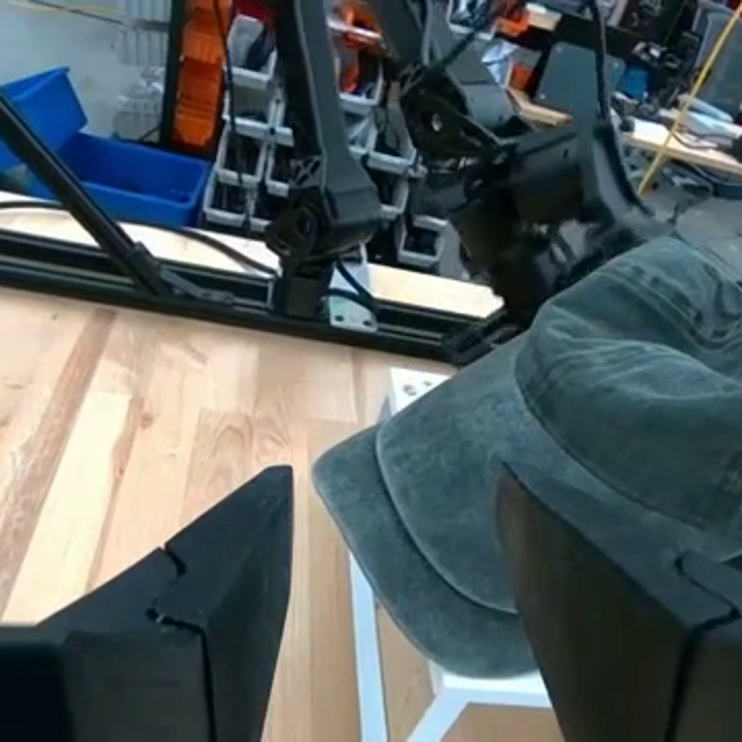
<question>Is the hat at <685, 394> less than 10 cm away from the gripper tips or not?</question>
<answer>No.</answer>
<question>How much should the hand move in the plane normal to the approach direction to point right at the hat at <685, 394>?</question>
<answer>12.4 cm to the right and 3.9 cm down.</answer>
